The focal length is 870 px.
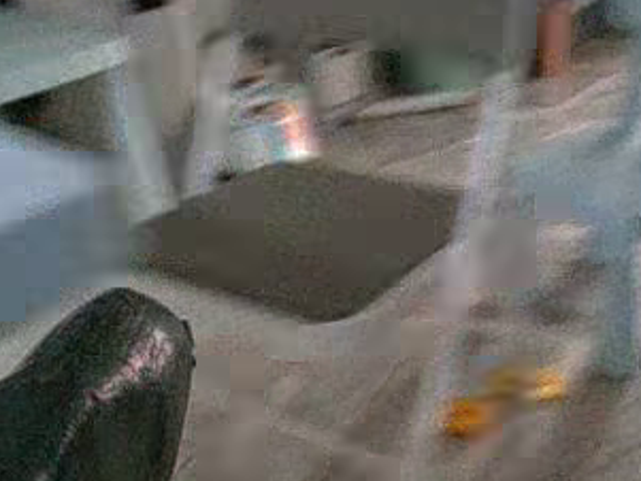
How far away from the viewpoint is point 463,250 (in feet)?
3.127

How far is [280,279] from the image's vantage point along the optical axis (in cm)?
90.4

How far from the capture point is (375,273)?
906 millimetres

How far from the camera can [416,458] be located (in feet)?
3.146

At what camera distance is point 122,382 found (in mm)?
82

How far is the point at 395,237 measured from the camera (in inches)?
38.34

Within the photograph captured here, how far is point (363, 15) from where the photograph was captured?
3.308ft

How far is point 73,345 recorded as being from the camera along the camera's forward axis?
86 millimetres
